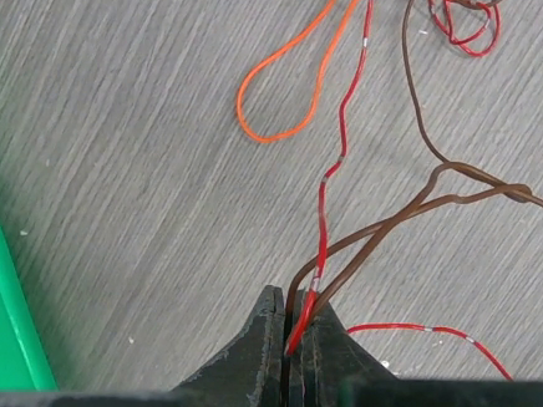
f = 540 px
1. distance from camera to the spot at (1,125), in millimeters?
Approx. 257 millimeters.
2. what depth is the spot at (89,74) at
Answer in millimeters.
Approx. 253 millimeters.
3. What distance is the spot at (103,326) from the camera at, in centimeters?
Approx. 27.2 centimeters.
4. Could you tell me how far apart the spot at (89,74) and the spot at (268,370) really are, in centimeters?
Approx. 20.4 centimeters.
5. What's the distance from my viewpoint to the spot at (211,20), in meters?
Approx. 0.247 meters.
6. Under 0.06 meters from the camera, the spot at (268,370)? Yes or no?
No.
